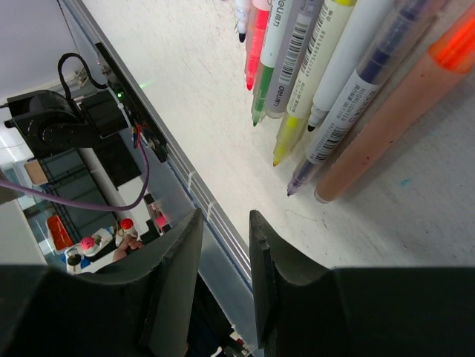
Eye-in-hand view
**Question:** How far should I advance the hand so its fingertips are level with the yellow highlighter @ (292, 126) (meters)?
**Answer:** 0.021 m

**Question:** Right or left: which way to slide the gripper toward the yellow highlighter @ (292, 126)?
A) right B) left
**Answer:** A) right

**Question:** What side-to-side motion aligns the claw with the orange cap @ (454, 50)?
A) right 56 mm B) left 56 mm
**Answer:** A) right 56 mm

